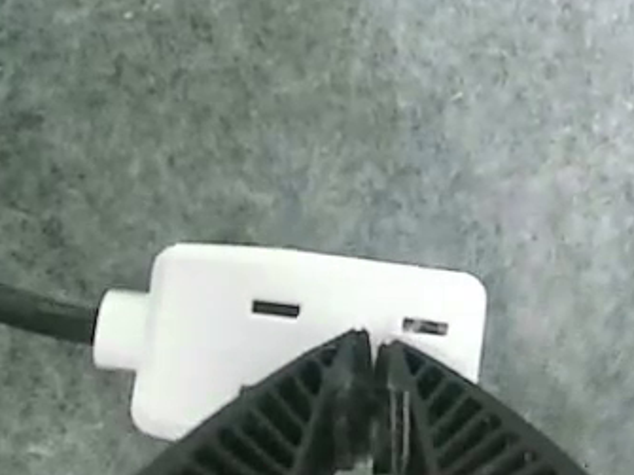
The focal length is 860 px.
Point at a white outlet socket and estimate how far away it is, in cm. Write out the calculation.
Position in the image: (222, 330)
Edges: (93, 357), (481, 282)
Size in pixels = √((481 - 93)² + (357 - 282)²) = 395 px
Real size ≈ 6.2 cm
Depth = focal length · real size / size in pixels = 860 · 6.2 / 395 = 13.5 cm
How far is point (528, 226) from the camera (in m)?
0.151
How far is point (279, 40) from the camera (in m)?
0.148
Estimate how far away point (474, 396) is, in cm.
11.1
